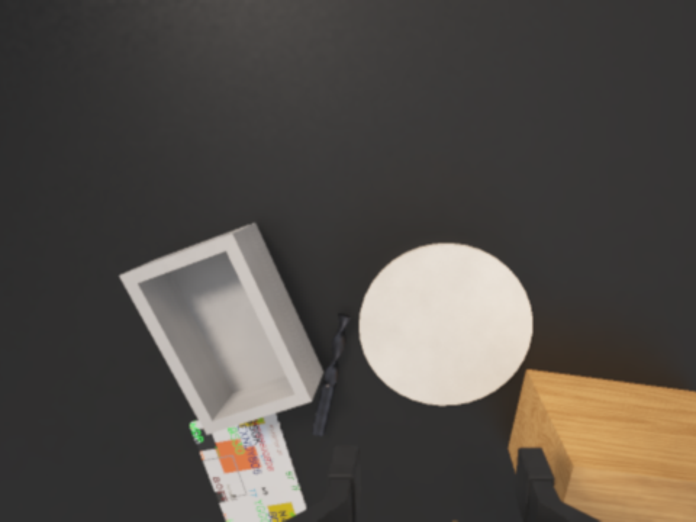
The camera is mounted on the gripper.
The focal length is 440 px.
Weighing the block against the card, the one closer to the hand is the block.
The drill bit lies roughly 11cm from the fingertips.
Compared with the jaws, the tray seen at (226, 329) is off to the left.
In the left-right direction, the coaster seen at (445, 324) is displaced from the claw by 1cm right.
